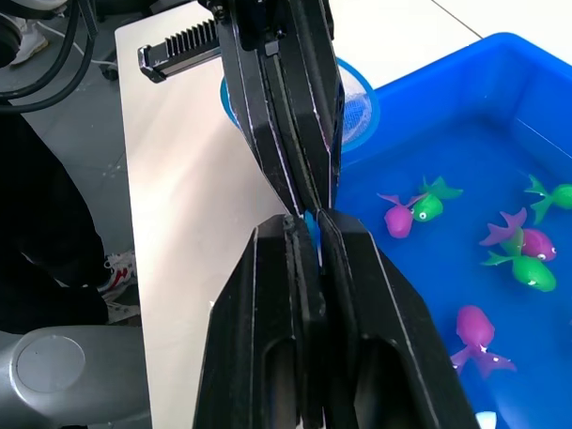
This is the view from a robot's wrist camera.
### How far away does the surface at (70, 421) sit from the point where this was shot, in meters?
0.333m

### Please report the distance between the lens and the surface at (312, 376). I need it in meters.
0.064m

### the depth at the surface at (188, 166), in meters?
0.370m

